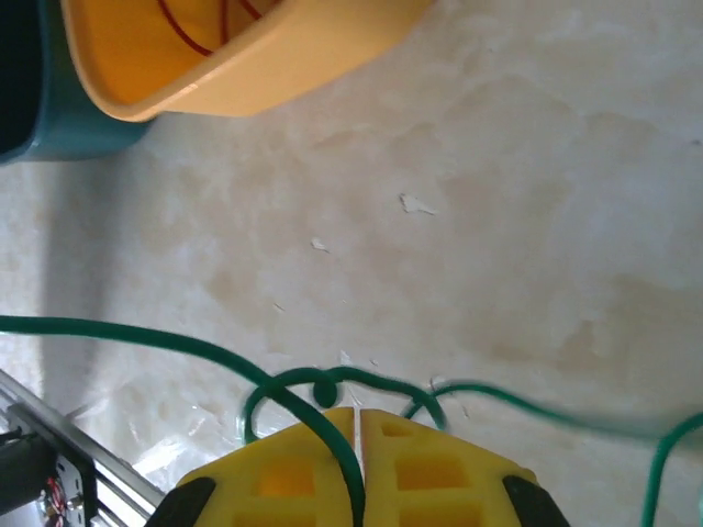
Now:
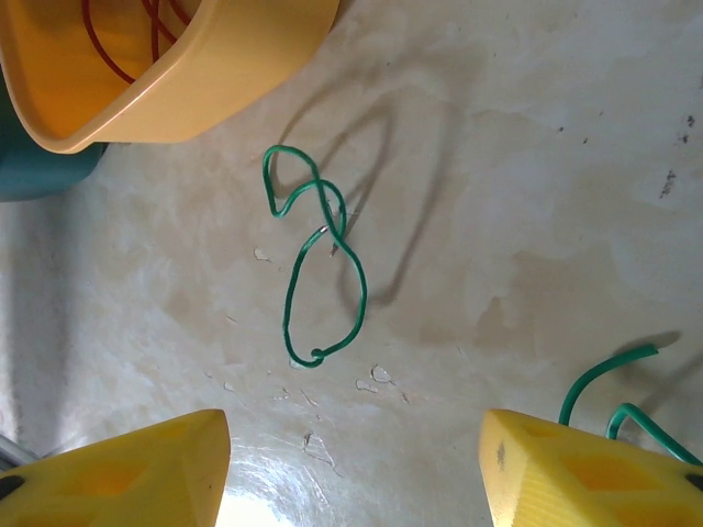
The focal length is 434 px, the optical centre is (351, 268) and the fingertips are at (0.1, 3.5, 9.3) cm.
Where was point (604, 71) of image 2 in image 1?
out of view
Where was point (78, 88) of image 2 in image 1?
[143, 52]
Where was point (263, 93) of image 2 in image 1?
[342, 73]
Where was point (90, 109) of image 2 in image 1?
[158, 77]
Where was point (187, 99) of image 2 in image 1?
[264, 73]
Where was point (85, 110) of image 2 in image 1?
[151, 78]
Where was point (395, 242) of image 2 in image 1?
[475, 248]
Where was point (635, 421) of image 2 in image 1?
out of view
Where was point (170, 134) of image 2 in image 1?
[236, 108]
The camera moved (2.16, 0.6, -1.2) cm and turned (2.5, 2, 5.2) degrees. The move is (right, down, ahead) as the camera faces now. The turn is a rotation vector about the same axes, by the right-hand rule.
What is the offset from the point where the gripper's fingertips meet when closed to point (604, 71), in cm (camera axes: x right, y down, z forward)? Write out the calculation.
Same point in image 1: out of view, so can't triangulate
Depth by eye ≈ 12.5 cm
Right of the camera = (x - centre x) * depth / focal length = (604 - 351) * 12.5 / 434 = 7.3 cm
Down from the camera = (y - centre y) * depth / focal length = (71 - 268) * 12.5 / 434 = -5.7 cm
Offset = (right, down, depth) - fingertips = (7.3, -5.7, 12.5) - (0.1, 3.5, 9.3) = (7.2, -9.2, 3.2) cm
Between the fingers? no
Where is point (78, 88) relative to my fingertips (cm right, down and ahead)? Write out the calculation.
Same point in image 1: (143, 52)
Lens distortion: small
With the camera's turn undone = (143, 52) rotated by (-2.5, -2, -5.2) degrees = (110, 92)
Shift in x = 110 - 78 = 32 px
Pixels from centre = 110 - 351 = -241 px
Depth = (focal length * move right - pixels from centre * move ahead) / shift = (434 * 2.16 - (-241) * (-1.2)) / 32 = (937.44 - 289.2) / 32 = 648.24 / 32 = 20.3 cm
Right of the camera ≈ -13.0 cm
Down from the camera ≈ -8.5 cm
Offset = (right, down, depth) - fingertips = (-13.0, -8.5, 20.3) - (0.1, 3.5, 9.3) = (-13.1, -12.0, 11.0) cm
Between the fingers? no
